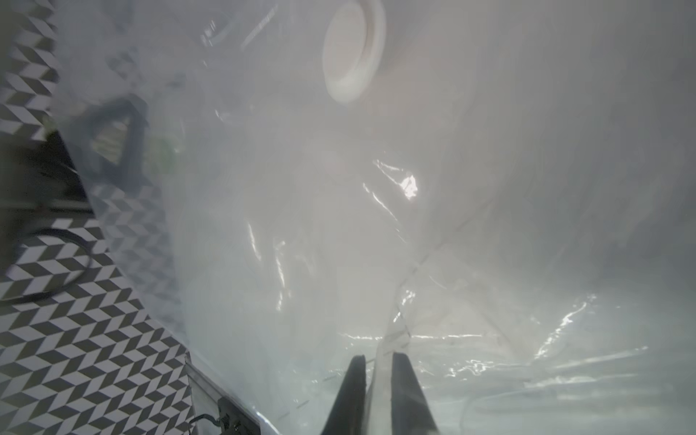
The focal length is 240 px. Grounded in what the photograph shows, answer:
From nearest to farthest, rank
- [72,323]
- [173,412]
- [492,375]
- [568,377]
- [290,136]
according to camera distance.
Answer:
1. [568,377]
2. [492,375]
3. [290,136]
4. [72,323]
5. [173,412]

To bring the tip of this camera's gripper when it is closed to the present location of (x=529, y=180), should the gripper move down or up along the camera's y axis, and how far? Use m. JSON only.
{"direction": "up", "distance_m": 0.067}

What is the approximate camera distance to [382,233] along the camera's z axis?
15.8 centimetres

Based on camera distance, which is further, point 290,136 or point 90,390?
point 90,390

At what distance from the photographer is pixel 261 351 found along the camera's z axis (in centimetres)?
29.4

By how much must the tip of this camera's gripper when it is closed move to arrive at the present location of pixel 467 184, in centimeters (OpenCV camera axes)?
(5.6, -6.7, 3.0)

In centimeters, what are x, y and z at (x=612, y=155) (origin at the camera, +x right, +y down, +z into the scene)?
(10.1, -2.3, 9.3)

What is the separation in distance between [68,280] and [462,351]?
657 millimetres

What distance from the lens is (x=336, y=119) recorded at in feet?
0.53

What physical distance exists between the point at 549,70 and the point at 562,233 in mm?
65

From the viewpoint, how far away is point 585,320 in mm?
108

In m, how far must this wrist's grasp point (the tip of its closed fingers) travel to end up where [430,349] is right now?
0.09

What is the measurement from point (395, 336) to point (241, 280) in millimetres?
199

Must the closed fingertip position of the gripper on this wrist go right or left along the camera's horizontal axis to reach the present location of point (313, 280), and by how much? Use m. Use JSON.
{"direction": "left", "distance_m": 0.035}

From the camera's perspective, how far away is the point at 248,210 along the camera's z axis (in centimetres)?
24.7

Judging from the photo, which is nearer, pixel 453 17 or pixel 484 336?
pixel 453 17

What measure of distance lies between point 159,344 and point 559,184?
0.74 m

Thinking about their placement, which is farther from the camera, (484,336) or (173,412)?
(173,412)

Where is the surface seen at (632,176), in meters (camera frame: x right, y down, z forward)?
(0.106, -0.015, 0.091)

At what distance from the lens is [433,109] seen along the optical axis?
0.410 ft

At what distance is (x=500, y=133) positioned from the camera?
11.2cm

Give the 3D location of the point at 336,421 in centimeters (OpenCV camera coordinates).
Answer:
(-0.3, 4.7, 6.1)

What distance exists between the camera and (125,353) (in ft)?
1.67

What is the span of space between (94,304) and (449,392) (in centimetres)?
64.4

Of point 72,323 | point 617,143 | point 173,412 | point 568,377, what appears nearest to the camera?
point 617,143

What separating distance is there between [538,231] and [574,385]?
6.8 cm

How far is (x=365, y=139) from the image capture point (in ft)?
0.49
